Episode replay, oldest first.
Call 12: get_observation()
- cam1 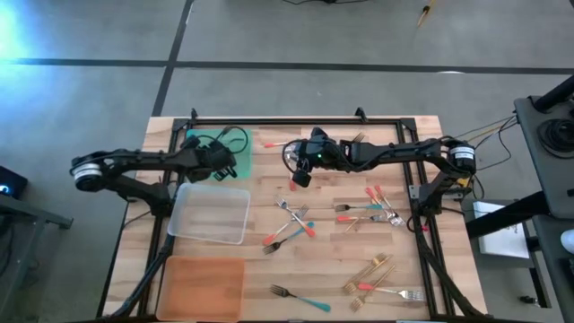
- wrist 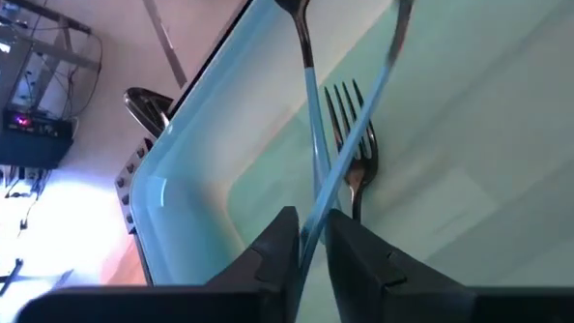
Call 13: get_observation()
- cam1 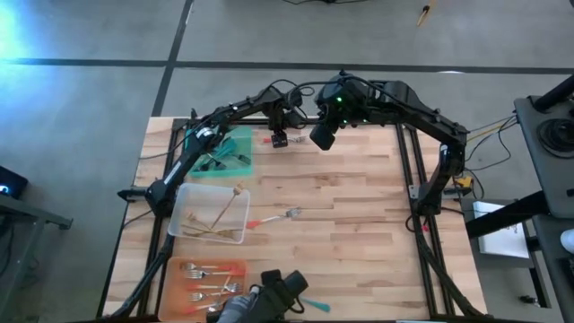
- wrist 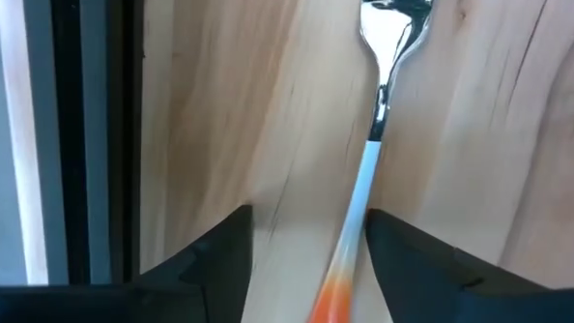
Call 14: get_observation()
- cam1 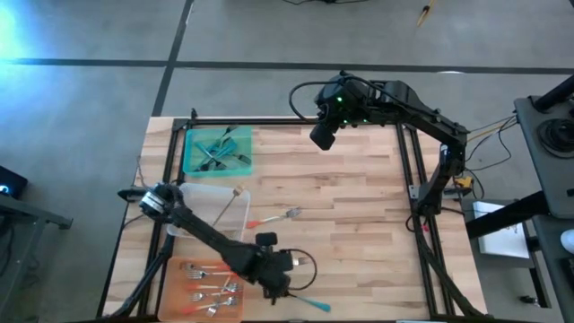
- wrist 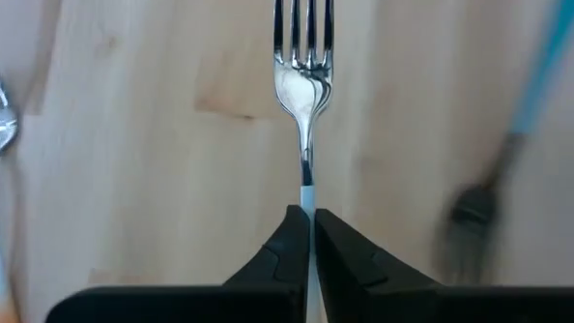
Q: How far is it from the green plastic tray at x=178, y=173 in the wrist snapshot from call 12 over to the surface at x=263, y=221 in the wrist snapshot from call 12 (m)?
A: 0.06 m
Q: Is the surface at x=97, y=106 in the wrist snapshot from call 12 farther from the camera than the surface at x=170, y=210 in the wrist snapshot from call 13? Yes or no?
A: yes
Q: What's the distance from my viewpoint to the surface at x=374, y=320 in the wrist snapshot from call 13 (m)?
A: 0.12 m
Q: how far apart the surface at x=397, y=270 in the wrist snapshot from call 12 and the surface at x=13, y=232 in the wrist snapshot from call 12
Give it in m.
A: 4.51 m
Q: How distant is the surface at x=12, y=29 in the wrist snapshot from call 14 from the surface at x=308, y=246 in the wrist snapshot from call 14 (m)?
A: 0.21 m
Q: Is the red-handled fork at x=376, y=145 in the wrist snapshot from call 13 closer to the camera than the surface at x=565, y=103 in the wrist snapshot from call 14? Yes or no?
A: yes
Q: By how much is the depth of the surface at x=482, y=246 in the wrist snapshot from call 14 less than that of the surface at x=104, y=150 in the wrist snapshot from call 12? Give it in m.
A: 2.24 m
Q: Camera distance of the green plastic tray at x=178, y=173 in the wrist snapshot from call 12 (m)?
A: 0.20 m
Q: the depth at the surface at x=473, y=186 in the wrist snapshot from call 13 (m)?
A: 0.10 m
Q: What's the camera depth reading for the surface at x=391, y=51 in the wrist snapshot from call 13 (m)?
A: 0.09 m
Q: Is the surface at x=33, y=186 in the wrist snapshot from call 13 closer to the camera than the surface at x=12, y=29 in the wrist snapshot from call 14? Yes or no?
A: yes
